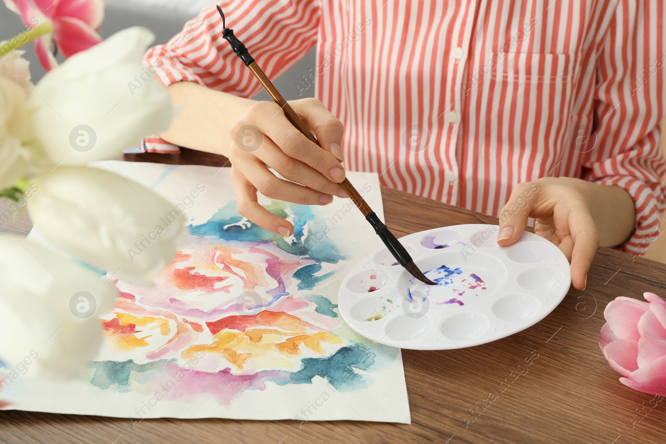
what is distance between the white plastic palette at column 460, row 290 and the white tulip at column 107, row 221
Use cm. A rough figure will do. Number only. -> 31
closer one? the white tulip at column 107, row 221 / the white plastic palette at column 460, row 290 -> white tulip
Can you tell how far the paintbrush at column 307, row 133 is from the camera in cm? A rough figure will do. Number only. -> 55
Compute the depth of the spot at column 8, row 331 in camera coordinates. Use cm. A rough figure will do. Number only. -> 27
